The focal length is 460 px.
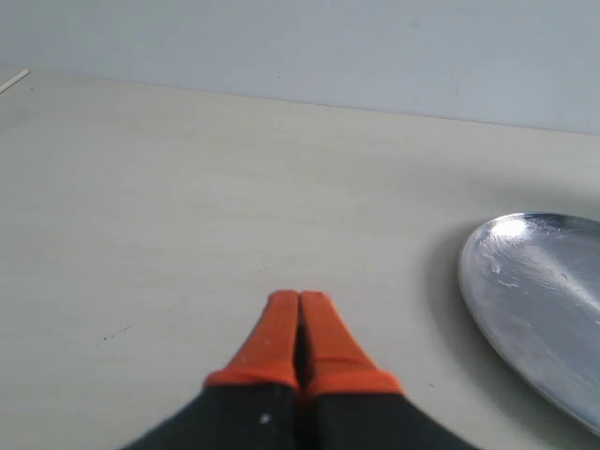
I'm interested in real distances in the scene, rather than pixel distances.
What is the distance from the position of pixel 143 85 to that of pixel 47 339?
0.438 meters

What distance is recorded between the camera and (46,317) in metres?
0.316

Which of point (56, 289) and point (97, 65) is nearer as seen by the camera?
point (56, 289)

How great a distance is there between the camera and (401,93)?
65.8cm

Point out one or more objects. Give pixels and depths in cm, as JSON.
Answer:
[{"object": "steel plate", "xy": [539, 299], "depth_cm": 37.7}]

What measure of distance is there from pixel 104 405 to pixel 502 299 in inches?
11.68

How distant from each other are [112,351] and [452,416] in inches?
8.59

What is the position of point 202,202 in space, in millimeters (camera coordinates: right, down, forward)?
(-91, -1, 442)

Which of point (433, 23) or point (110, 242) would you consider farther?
point (433, 23)

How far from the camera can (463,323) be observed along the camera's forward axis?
1.152 ft

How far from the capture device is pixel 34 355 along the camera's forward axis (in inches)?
11.50

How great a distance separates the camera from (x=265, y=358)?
0.083m

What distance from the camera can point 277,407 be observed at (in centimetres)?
6.8

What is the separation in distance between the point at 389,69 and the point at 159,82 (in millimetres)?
320

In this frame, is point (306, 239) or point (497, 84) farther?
point (497, 84)

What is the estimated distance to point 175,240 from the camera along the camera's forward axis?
1.293 feet

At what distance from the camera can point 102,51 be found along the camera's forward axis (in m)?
0.625

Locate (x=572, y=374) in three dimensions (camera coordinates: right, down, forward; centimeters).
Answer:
(18.8, 11.7, 32.0)
